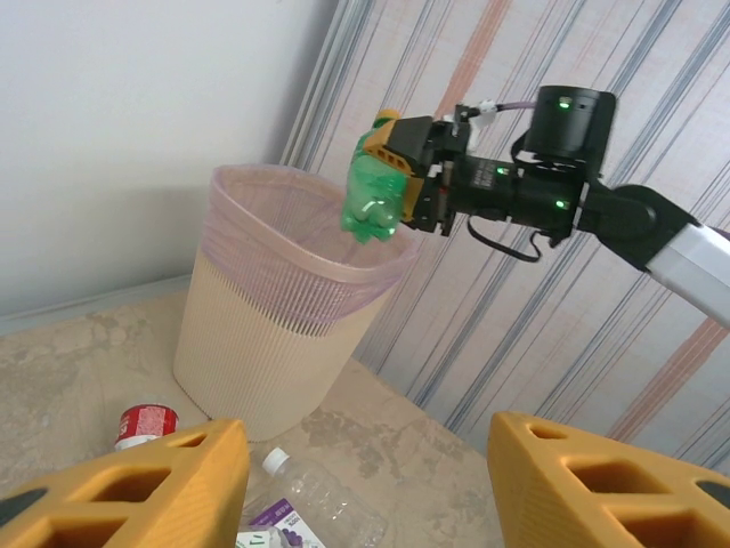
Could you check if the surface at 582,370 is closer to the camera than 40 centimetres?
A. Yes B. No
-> B.
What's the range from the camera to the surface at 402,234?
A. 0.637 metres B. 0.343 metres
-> A.
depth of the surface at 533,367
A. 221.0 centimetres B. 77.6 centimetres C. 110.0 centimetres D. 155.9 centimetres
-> B.
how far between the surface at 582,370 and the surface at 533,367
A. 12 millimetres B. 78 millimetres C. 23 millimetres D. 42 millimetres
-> B.
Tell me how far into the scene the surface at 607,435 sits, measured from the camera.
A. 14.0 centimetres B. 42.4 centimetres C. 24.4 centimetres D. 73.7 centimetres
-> D.
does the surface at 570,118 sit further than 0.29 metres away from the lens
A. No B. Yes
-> B.
